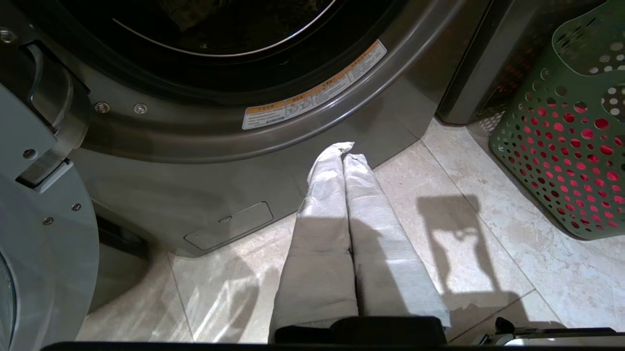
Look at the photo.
Give the pixel coordinates of a washing machine. If something is missing from the image, reply "None". -> <195, 137>
Locate the open washer door and estimate the distance from the camera (inches). If something is missing from the image, reply "None". -> <43, 244>, 9.8 in
How far back from the lens is the spot at <354, 121>? -> That's 21.4 in.
